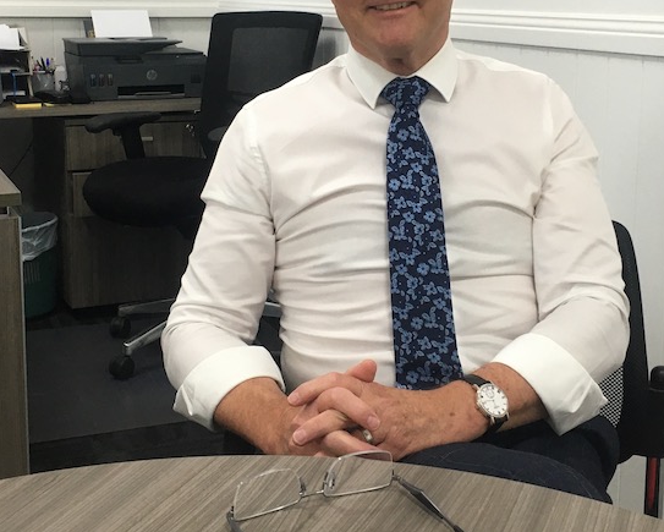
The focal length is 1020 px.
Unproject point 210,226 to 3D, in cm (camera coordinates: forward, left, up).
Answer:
(147, 17, 6)

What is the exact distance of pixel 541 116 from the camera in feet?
4.94

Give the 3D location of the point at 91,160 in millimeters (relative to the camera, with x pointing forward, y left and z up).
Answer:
(3507, 829, 362)

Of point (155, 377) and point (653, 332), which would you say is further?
point (155, 377)

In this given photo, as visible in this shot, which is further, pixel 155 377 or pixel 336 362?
pixel 155 377

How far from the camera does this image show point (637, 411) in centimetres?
142

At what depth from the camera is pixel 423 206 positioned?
1.42 m

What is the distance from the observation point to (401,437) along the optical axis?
3.86ft

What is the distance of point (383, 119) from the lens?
1483 millimetres

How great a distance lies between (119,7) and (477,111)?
2.85 m

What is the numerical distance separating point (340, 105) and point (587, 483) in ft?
2.24

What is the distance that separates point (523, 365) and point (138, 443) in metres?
1.62

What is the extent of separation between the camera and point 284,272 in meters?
1.51

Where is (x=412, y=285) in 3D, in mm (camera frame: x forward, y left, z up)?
(1410, -112, -27)

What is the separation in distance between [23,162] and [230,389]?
288 cm

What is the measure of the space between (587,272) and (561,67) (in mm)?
810

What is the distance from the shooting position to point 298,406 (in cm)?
119

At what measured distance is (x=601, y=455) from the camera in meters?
1.39

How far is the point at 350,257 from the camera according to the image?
1453mm

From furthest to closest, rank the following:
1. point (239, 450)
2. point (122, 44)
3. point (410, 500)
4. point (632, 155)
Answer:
point (122, 44) → point (632, 155) → point (239, 450) → point (410, 500)

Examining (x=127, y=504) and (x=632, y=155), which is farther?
(x=632, y=155)

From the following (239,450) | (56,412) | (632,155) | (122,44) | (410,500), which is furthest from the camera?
(122,44)

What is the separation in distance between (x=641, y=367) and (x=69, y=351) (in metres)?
2.33
